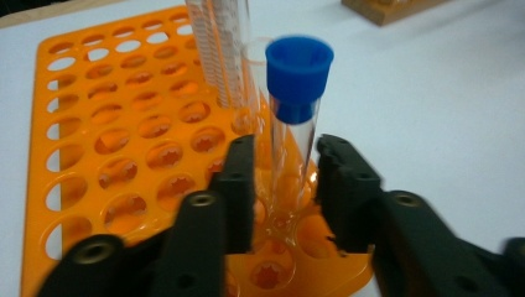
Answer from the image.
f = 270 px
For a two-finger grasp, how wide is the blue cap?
13 millimetres.

